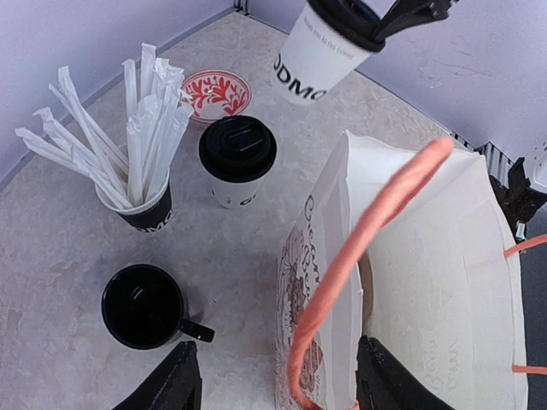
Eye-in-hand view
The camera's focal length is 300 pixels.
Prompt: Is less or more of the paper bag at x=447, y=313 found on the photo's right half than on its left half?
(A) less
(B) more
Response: B

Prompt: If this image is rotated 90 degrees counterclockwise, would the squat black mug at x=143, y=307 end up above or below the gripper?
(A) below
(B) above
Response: A

